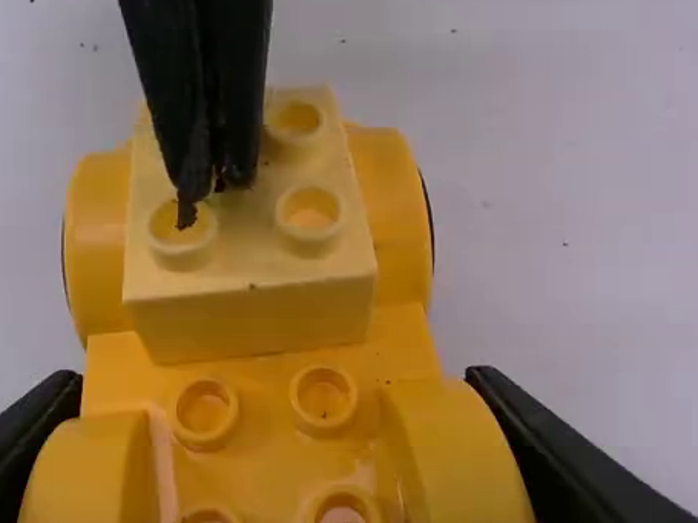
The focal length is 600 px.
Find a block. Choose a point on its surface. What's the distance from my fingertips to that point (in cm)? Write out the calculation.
Where the fingertips would meet: at (280, 404), depth ≈ 9.5 cm
Block: at (272, 272), depth ≈ 8.0 cm
Forward = object depth − fingertip depth = 8.0 − 9.5 = -1.5 cm
Right of the fingertips ≈ -0.1 cm
Down from the fingertips ≈ -2.3 cm
Total distance = √(forward² + right² + down²) = √((-1.5)² + (-0.1)² + (-2.3)²) = 2.7 cm
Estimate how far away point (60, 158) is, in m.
0.138
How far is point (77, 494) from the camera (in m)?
0.065
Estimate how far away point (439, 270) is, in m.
0.117
